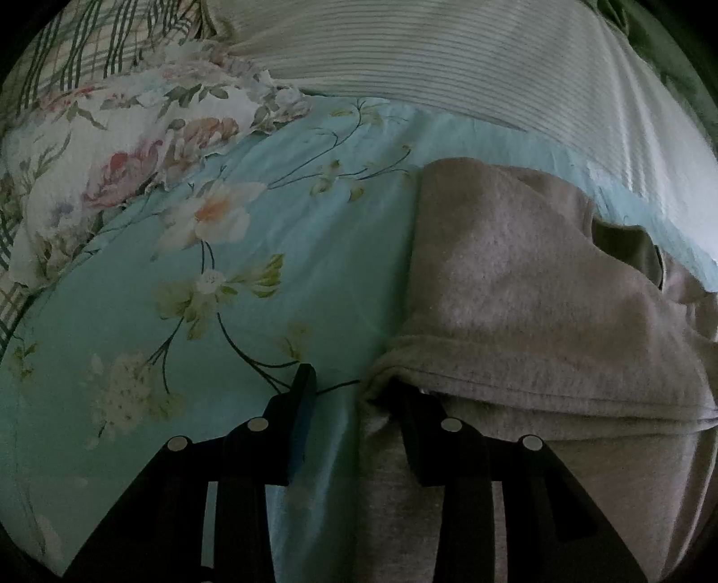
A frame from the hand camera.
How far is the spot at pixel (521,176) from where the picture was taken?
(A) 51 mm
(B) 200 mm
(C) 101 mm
B
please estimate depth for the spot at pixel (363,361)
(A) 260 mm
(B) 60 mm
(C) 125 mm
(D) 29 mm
C
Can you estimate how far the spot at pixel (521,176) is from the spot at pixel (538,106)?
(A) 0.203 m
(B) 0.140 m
A
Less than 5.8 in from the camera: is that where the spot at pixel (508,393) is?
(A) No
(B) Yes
B
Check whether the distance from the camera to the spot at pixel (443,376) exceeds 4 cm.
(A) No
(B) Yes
B
